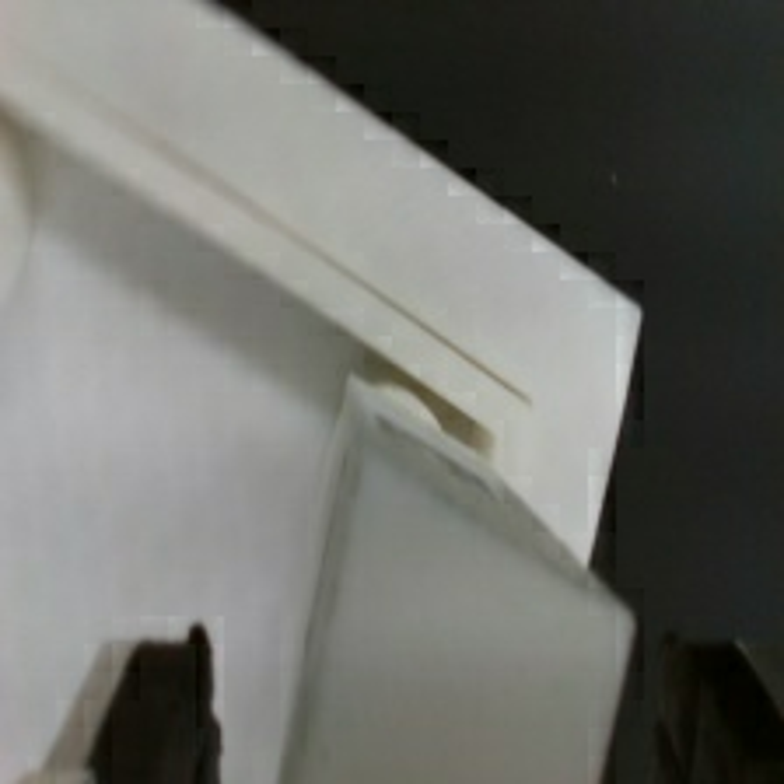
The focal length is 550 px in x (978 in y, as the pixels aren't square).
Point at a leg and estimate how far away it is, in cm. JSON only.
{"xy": [456, 596], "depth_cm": 5.7}
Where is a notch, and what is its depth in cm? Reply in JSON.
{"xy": [449, 404], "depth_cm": 12.8}
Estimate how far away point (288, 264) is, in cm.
12.2
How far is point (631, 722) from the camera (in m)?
0.162
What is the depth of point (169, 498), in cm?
14.7
